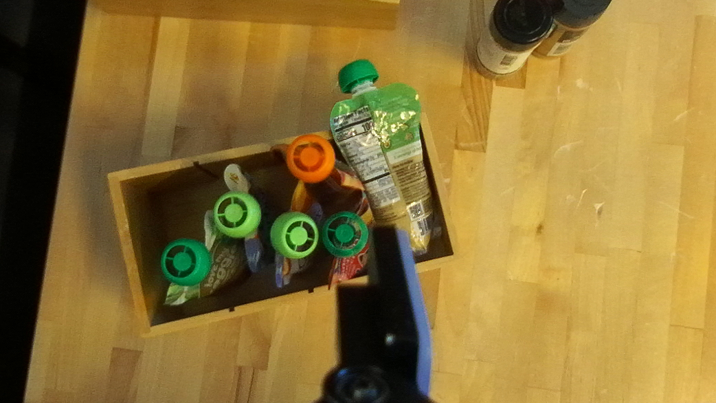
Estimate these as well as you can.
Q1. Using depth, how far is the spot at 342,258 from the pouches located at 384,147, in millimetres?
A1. 101 millimetres

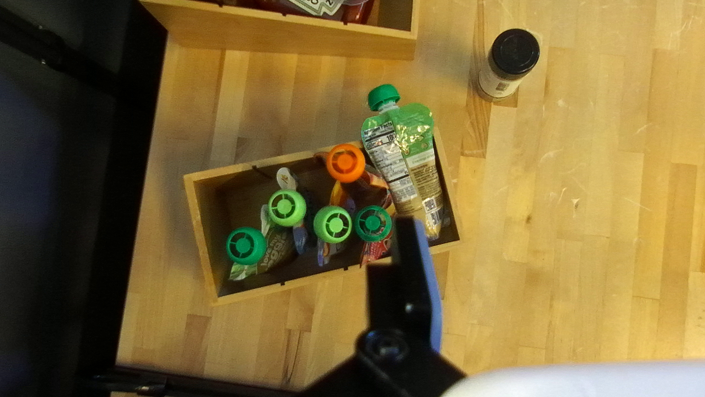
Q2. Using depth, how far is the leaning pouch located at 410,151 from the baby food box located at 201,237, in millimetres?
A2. 225 millimetres

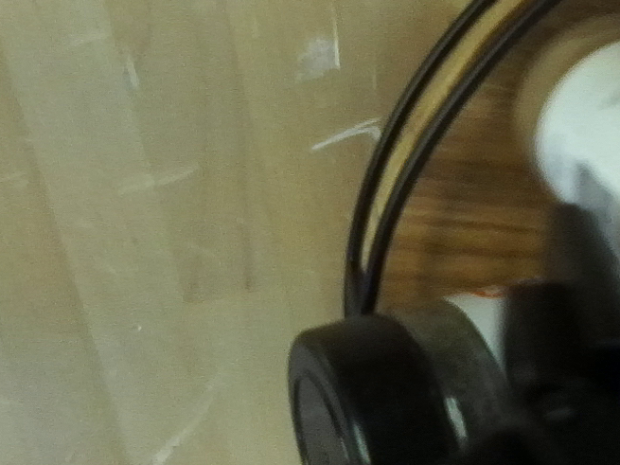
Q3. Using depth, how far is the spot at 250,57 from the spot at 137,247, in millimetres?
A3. 61 millimetres

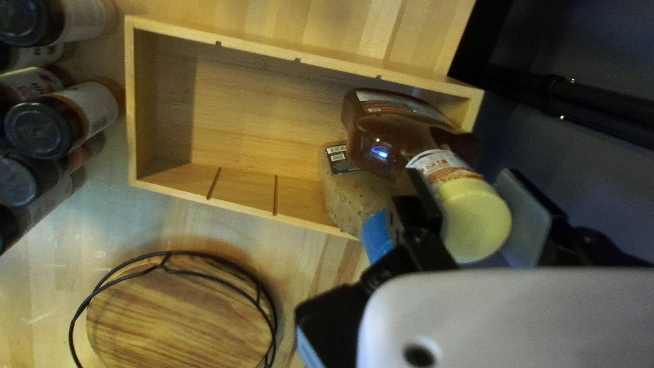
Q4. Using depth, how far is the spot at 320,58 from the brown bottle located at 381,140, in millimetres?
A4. 86 millimetres

